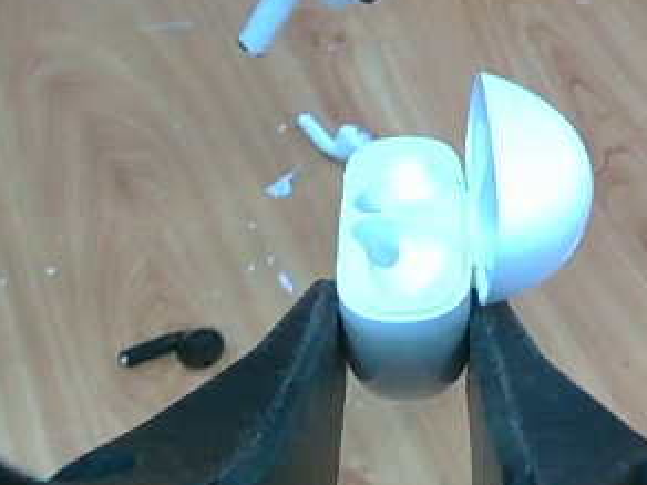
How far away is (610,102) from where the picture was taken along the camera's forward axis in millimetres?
378

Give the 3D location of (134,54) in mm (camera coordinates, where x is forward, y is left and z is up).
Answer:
(362, 76, 77)

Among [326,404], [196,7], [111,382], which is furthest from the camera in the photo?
[196,7]

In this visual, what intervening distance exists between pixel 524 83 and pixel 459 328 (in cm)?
27.4

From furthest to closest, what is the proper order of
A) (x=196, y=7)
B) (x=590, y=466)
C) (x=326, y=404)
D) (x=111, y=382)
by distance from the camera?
(x=196, y=7) > (x=111, y=382) > (x=326, y=404) > (x=590, y=466)

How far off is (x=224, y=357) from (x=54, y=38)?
0.157 meters

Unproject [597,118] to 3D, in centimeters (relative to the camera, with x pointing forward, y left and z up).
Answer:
(37.1, -12.2, 5.5)

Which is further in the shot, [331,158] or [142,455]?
[331,158]

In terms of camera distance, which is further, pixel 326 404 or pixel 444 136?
pixel 444 136

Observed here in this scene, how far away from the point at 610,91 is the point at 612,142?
1.22 inches

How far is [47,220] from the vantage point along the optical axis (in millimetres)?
317

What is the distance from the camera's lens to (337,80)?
1.202ft

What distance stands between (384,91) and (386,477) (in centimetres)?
16.4

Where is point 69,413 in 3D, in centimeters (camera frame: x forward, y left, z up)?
(28.2, 7.7, -5.2)

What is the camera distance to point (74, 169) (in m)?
0.329

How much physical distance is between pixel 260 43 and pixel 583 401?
0.112 meters

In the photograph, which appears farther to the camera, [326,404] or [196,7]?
[196,7]

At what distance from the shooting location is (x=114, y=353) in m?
0.293

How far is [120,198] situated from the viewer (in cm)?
32.5

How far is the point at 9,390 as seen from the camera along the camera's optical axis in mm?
284

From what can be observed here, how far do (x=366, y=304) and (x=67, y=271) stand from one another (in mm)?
203

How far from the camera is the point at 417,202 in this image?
13.9 cm

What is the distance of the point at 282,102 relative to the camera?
14.05 inches
